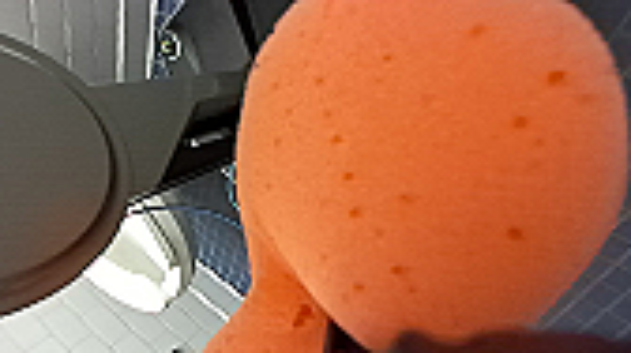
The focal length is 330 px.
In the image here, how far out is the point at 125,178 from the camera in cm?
17.7

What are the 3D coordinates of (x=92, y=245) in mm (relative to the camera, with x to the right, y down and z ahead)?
(-103, 32, 157)

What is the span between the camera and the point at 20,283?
0.136m

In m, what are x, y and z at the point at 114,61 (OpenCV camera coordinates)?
(-0.654, -0.401, 1.112)

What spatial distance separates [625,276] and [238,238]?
977 millimetres

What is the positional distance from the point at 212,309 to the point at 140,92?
3.613 feet

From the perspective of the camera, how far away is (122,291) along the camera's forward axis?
0.828m

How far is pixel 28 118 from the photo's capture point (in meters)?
0.151

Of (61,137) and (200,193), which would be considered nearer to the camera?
(61,137)

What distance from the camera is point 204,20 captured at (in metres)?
0.620

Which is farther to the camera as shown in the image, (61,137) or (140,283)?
(140,283)

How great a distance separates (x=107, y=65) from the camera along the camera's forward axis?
109.5 centimetres

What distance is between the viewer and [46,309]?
1.095m

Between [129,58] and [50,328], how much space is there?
3.064 ft

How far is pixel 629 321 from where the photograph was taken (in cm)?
69.1

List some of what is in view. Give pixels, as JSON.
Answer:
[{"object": "orange-red sponge", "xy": [422, 170]}]

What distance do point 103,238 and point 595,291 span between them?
927 millimetres

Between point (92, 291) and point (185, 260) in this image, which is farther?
point (92, 291)
